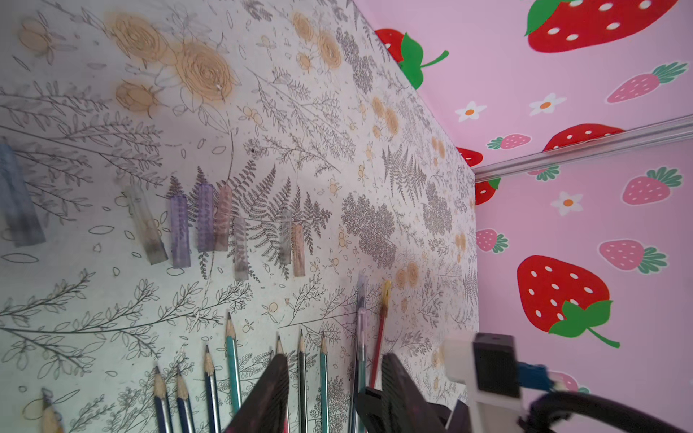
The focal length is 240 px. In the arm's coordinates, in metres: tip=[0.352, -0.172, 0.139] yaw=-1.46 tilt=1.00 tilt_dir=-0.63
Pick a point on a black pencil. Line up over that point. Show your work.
Black pencil: pixel (210, 376)
Where the gripper would land: (217, 322)
Offset right in the picture ≈ -0.003 m
Offset up in the picture ≈ -0.033 m
Picture right, in the arm's axes = (cos(yaw), sin(yaw)) = (cos(-1.46), sin(-1.46)) = (0.111, -0.994)
Picture up, in the arm's axes = (-sin(yaw), cos(yaw)) = (0.994, 0.111)
Move = offset right × picture right + offset up × picture up = -0.003 × (0.111, -0.994) + (-0.033) × (0.994, 0.111) = (-0.033, -0.001) m
Goal = tip + move = (0.352, -0.172) + (-0.033, -0.001) = (0.319, -0.173) m
Distance to move = √((-0.033)² + (-0.001)²) = 0.033 m
Already lined up (within 0.02 m)? 0.033 ≥ 0.02, so no
